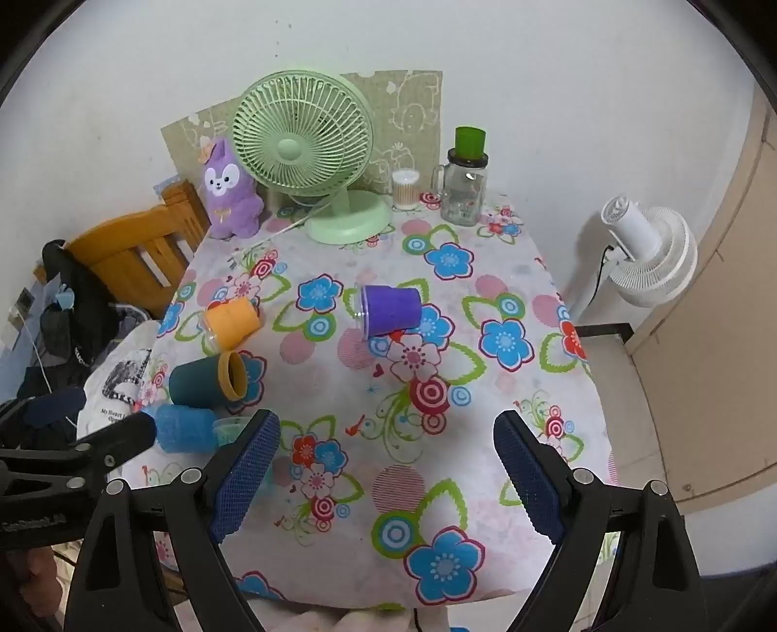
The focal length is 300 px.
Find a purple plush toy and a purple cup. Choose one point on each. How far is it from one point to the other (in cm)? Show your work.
Purple plush toy: pixel (233, 205), depth ≈ 50.8 cm
Purple cup: pixel (389, 308), depth ≈ 36.6 cm
Gap across the image ≈ 38.6 cm
Depth gap = 50.8 - 36.6 = 14.2 cm
Total distance = sqrt(gap across the image^2 + depth gap^2) = sqrt(38.6^2 + 14.2^2) = 41.1 cm
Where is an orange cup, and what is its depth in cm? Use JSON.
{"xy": [228, 323], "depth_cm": 37.4}
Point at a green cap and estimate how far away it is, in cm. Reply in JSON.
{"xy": [470, 139], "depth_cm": 40.5}
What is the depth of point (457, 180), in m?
0.47
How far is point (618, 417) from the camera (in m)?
0.99
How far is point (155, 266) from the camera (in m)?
0.71
